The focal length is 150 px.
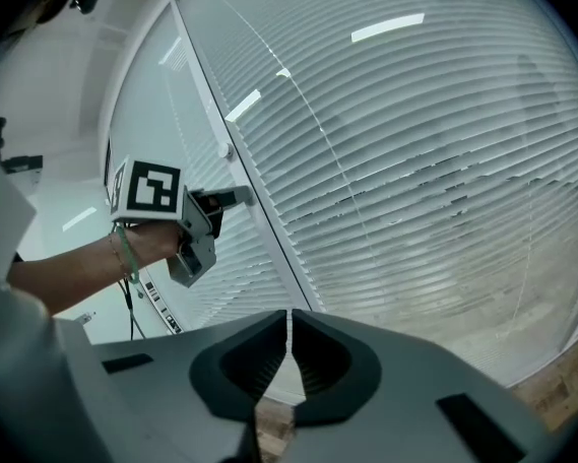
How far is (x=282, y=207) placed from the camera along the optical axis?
30.2 cm

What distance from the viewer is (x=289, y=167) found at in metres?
0.275

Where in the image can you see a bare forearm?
(73, 264)

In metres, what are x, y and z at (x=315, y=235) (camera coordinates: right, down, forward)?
(0.051, 0.007, 0.291)

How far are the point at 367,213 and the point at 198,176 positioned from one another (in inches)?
16.81

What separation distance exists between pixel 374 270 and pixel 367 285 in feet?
0.121

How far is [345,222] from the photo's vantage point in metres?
0.261

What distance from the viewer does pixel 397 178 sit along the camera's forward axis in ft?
0.677

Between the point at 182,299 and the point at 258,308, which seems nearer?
the point at 258,308

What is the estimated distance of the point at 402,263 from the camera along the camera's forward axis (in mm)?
235

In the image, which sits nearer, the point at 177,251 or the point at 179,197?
the point at 179,197

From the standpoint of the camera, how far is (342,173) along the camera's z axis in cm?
24.1

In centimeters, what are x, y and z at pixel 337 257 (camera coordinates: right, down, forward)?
(9.4, 4.9, 28.4)

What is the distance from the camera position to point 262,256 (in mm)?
366

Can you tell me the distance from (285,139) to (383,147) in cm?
16.8

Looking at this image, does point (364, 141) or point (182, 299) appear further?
point (182, 299)

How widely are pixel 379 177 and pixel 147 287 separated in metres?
2.348

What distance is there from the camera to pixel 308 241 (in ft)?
0.983
